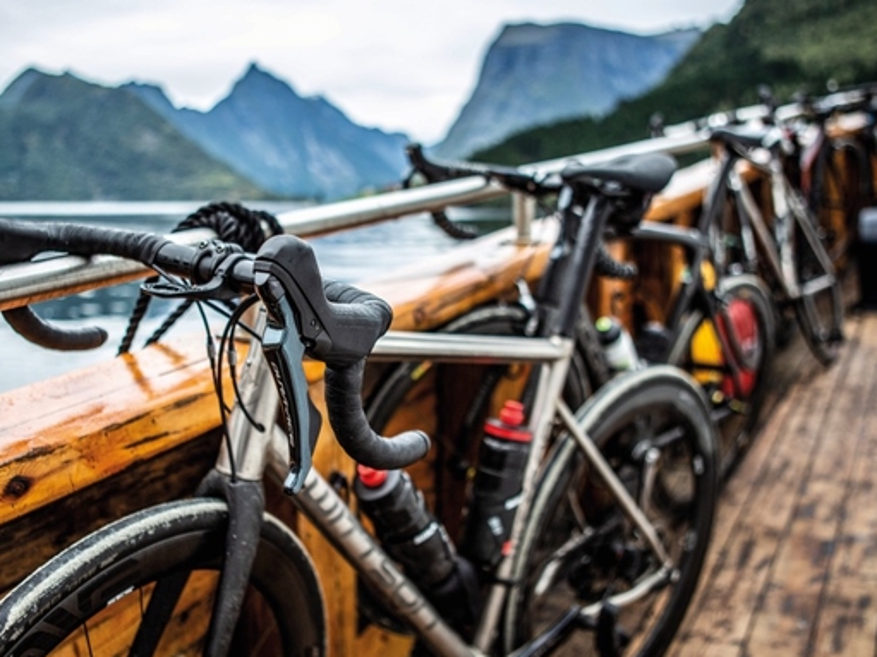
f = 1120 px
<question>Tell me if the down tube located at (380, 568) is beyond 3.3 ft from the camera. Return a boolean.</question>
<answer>True</answer>
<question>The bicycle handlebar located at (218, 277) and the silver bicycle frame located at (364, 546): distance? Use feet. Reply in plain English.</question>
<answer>I get 1.8 ft.</answer>
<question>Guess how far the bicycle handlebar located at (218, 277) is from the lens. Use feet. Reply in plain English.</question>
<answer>3.3 ft, roughly.</answer>
